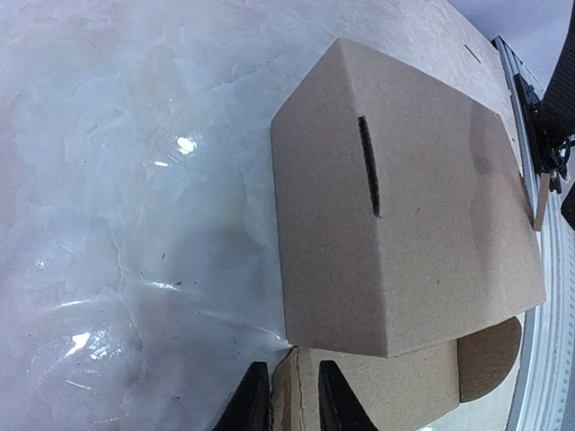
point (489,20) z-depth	40.1 cm
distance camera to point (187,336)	10.7 cm
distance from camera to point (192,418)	9.8 cm
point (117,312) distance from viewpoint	9.9 cm
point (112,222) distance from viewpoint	10.7 cm
